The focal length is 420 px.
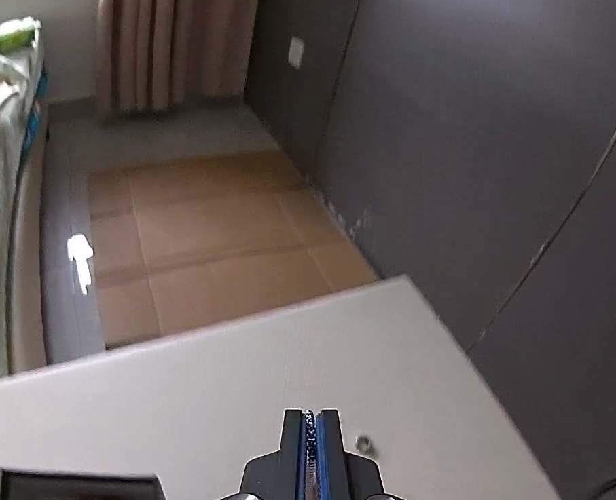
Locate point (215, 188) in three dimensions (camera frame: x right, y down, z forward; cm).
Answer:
(-27.5, -18.9, 123.0)

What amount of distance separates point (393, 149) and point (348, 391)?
727 millimetres

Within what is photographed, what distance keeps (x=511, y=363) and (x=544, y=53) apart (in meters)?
0.564

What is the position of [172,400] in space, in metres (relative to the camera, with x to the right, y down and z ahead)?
(-0.103, 0.111, 0.289)

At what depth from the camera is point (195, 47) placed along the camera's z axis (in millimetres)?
1408

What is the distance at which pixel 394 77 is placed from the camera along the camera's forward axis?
2.912 ft

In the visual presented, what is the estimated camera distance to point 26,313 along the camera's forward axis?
1.849 ft

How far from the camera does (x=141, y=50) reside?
1273 millimetres

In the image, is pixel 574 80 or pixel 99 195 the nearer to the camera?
pixel 574 80

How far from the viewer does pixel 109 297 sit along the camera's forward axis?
871mm

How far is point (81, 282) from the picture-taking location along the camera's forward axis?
2.912ft

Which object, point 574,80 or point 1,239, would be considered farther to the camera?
point 574,80

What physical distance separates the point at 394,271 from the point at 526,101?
0.535 m

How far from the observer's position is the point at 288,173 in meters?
1.360

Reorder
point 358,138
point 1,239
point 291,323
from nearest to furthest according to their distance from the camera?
point 291,323
point 1,239
point 358,138

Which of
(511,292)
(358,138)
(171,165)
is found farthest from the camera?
(171,165)

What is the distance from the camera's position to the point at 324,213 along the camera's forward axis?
48.30 inches

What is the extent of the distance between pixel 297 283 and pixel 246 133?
0.757 m

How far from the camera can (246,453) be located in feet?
0.886

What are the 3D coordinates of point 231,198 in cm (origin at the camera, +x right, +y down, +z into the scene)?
(-22.1, -15.4, 120.9)

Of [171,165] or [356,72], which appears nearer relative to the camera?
[356,72]

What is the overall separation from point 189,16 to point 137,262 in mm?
922

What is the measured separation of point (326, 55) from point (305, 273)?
0.630m
